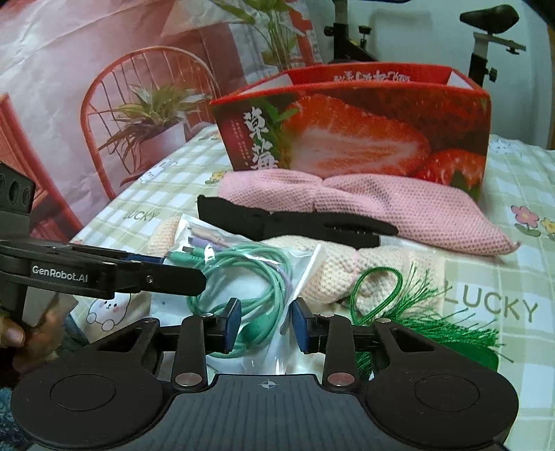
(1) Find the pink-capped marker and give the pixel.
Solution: No pink-capped marker in view, so I can't say.
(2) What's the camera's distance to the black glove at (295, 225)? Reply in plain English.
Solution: About 9.0in from the camera.
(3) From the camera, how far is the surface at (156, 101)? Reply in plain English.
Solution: Approximately 23.1in.
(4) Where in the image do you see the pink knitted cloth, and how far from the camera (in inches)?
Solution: (398, 207), 8.3in
